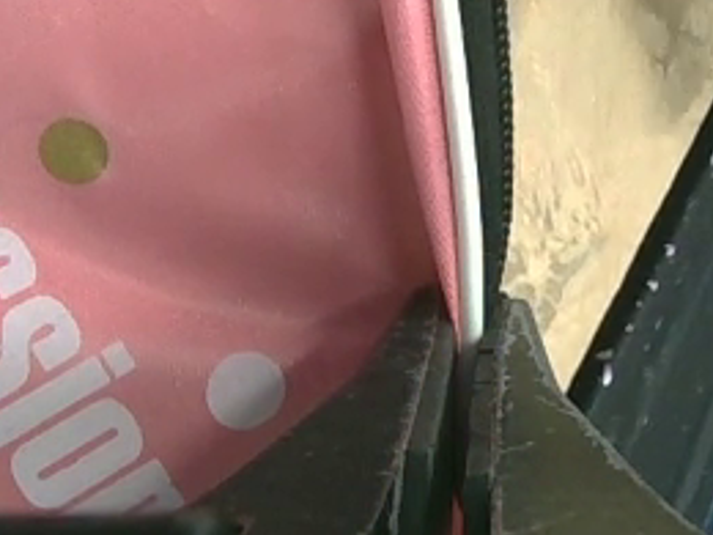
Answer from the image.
Looking at this photo, is the spot at (x=399, y=20) or the spot at (x=185, y=42) farther from where the picture was taken?
A) the spot at (x=399, y=20)
B) the spot at (x=185, y=42)
Answer: B
Could you estimate how far the spot at (x=154, y=86) is from the camera?
A) 144 mm
B) 68 mm
Answer: A
Need depth of the spot at (x=549, y=443) from the camera.
A) 93 mm
B) 61 mm
C) 143 mm
Answer: A
Need the farther of the spot at (x=566, y=347) and the spot at (x=390, y=12) from the camera.
A) the spot at (x=390, y=12)
B) the spot at (x=566, y=347)
Answer: B
In this picture, how far from the camera is the spot at (x=56, y=108)?
A) 146 mm
B) 314 mm
Answer: A
what is distance between the spot at (x=154, y=86) and the spot at (x=56, y=108)
Answer: 13 mm
I want to know how far the spot at (x=399, y=20) is from the spot at (x=549, y=443).
A) 96 mm
B) 53 mm
Answer: B
